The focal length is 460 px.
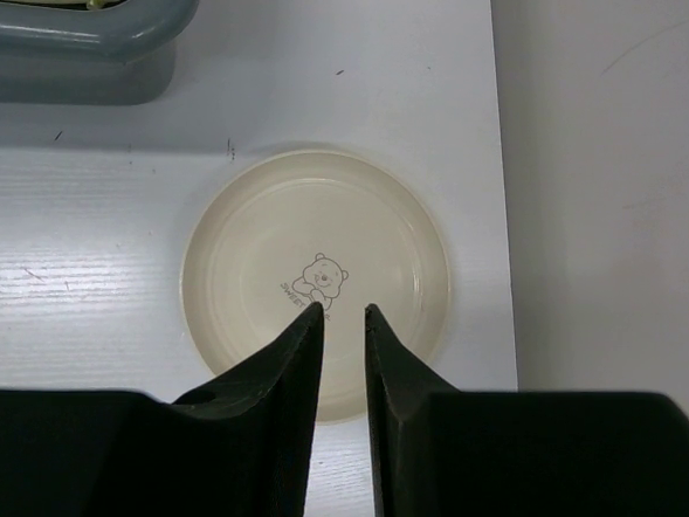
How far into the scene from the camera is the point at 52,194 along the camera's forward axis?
12.76 inches

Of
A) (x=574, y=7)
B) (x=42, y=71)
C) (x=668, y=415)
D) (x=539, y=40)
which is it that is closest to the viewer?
(x=668, y=415)

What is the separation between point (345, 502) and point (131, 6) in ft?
1.131

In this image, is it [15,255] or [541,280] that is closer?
[15,255]

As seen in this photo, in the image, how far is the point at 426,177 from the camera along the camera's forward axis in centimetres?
38.5

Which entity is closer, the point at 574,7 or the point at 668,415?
the point at 668,415

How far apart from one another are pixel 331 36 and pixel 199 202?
17.5cm

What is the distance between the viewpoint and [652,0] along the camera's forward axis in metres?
0.281

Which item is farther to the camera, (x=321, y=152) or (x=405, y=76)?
(x=405, y=76)

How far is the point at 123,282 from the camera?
32.9 centimetres

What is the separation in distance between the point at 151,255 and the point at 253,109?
0.135m

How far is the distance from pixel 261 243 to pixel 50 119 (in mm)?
170

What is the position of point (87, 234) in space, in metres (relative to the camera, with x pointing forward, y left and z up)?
(0.327, 0.181, 0.017)

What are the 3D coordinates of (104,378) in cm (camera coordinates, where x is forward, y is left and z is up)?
(32.2, 16.6, -8.3)

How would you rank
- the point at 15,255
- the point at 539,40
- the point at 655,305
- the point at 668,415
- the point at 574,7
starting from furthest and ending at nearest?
the point at 539,40, the point at 574,7, the point at 15,255, the point at 655,305, the point at 668,415

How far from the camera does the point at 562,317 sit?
1.220ft

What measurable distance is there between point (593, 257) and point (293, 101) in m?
0.262

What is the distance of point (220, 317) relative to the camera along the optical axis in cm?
34.1

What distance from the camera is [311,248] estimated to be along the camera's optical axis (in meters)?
0.359

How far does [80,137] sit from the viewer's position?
33.1cm

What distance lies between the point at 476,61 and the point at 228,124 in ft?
0.742

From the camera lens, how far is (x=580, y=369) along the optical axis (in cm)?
35.4

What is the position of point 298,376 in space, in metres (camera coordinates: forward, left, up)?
(0.094, 0.009, -0.024)
